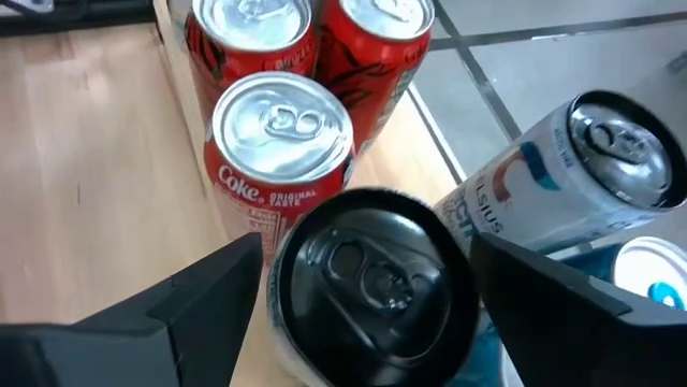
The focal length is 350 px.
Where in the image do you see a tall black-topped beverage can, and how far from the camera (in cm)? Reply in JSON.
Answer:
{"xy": [374, 281], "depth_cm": 9.0}

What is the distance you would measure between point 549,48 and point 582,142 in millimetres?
2196

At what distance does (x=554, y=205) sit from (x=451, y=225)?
0.231ft

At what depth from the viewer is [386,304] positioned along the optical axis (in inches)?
3.47

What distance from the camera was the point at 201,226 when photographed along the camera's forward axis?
283mm

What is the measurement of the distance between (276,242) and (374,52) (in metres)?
0.110

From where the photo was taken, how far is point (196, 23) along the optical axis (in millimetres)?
155

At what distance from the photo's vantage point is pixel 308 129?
0.458 feet

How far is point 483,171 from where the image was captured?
0.593 ft

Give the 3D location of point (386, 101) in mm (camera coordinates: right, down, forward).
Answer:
(29, -56, 217)

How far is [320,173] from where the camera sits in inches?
5.30

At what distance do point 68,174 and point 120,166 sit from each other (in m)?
0.038

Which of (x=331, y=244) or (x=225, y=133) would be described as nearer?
(x=331, y=244)

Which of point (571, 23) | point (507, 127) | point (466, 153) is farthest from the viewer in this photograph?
point (571, 23)

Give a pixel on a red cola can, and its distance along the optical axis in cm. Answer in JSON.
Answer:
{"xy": [281, 151], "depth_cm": 13.5}

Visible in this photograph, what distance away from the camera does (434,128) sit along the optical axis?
0.373 meters

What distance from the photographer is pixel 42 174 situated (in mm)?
271

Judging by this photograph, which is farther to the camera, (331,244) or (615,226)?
(615,226)

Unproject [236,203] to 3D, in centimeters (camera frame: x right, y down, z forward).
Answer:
(-4.3, 0.5, 14.3)
